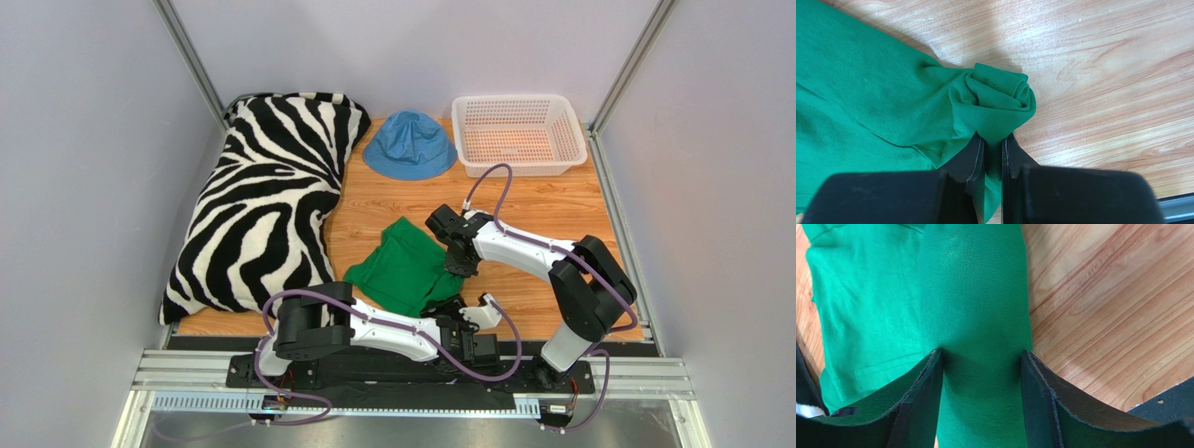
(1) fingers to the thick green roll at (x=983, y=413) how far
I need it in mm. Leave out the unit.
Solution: 27
